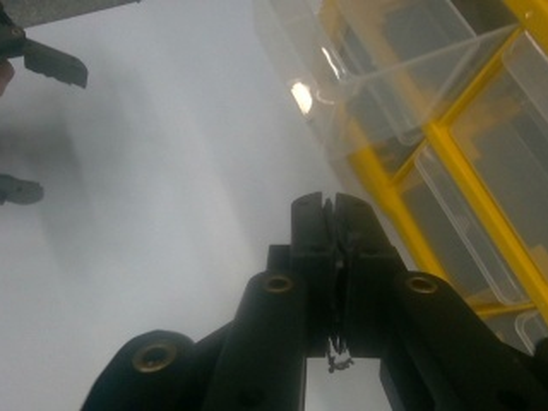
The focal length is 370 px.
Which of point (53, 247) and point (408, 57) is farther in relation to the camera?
point (53, 247)

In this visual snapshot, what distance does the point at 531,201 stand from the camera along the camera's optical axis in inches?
7.57

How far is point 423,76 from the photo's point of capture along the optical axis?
6.61 inches

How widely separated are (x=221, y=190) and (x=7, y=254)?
0.183 metres

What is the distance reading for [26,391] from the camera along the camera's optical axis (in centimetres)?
28.1

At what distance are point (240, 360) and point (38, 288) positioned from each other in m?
0.316

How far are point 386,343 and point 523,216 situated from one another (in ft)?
0.567

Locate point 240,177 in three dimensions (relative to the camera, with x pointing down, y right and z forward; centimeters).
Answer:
(-2.6, -3.0, 34.8)

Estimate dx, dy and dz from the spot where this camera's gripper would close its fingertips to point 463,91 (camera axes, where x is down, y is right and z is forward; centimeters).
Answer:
(-7.1, 9.3, 9.2)

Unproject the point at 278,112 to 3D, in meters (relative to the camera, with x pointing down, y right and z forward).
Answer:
(-0.094, 0.005, 0.375)

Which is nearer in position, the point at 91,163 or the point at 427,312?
the point at 427,312

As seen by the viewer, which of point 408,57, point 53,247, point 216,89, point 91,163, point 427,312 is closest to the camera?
point 427,312

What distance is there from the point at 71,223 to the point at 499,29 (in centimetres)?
33.4

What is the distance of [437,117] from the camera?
0.746 feet

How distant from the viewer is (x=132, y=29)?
1.327ft

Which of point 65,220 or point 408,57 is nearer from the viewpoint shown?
point 408,57

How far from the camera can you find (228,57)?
397 millimetres

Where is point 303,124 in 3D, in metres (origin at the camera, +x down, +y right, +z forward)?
(-0.081, 0.030, 0.371)

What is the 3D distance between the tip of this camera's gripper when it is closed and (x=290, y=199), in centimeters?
23.1

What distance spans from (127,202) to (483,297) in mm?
297

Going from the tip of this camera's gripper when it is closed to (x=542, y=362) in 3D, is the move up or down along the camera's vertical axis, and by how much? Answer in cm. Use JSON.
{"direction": "down", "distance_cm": 1.8}

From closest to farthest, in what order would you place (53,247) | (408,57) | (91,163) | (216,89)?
1. (408,57)
2. (53,247)
3. (91,163)
4. (216,89)

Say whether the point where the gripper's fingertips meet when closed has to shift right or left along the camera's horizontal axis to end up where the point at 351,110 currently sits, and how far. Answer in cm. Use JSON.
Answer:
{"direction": "right", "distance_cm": 2.3}

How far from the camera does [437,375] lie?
51 mm

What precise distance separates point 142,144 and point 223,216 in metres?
0.106

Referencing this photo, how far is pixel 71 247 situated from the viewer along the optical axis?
12.57 inches

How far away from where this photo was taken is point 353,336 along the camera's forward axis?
80 mm
